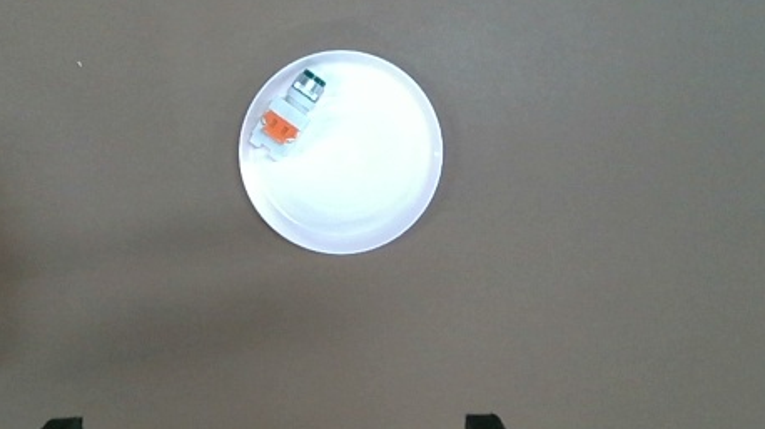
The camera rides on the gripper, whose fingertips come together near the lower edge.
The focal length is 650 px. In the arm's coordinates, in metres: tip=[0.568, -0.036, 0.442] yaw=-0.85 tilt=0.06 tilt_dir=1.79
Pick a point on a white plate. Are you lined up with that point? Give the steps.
White plate: at (364, 182)
Going straight down, the gripper lands at: (328, 216)
Gap right in the picture: about 0.033 m
Gap up in the picture: about 0.031 m
Picture right, in the arm's axes = (cos(yaw), sin(yaw)) = (cos(-0.85), sin(-0.85)) = (0.660, -0.751)
Picture up, in the arm's axes = (-sin(yaw), cos(yaw)) = (0.751, 0.660)
Move = gap right * picture right + gap up * picture up = 0.033 * (0.660, -0.751) + 0.031 * (0.751, 0.660) = (0.045, -0.004) m
New position = tip + move = (0.568, -0.036) + (0.045, -0.004) = (0.613, -0.040) m
Distance to move = sqrt(0.045^2 + (-0.004)^2) = 0.045 m
Lined up (within 0.02 m)? 0.045 >= 0.02, so no
